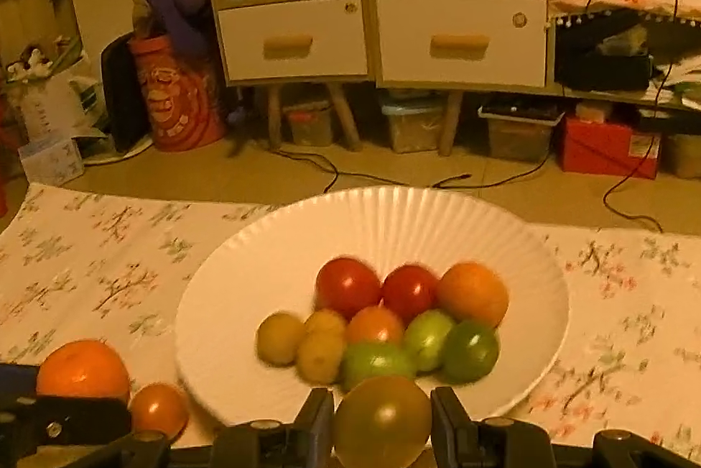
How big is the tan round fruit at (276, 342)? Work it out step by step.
Actual size ~ 2.8 cm
Opposite edges: (269, 363), (288, 312)
Apparent size = sqrt((288 - 269)**2 + (363 - 312)**2) = 54 px
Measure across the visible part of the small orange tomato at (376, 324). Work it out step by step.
Actual size ~ 2.8 cm
Opposite edges: (348, 324), (403, 325)
Apparent size = sqrt((403 - 348)**2 + (325 - 324)**2) = 55 px
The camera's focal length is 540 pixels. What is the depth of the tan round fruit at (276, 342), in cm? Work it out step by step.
Distance = focal length * actual size / apparent size = 540 * 2.8 / 54 = 28.0 cm
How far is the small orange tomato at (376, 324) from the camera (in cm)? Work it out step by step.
Distance = focal length * actual size / apparent size = 540 * 2.8 / 55 = 27.5 cm
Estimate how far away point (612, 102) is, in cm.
106.2
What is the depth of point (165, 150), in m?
1.421
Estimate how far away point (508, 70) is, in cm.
103.9
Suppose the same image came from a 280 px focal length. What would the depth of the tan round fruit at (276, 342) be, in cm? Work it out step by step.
Distance = focal length * actual size / apparent size = 280 * 2.8 / 54 = 14.5 cm
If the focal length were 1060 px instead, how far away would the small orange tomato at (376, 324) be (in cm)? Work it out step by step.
Distance = focal length * actual size / apparent size = 1060 * 2.8 / 55 = 54.0 cm
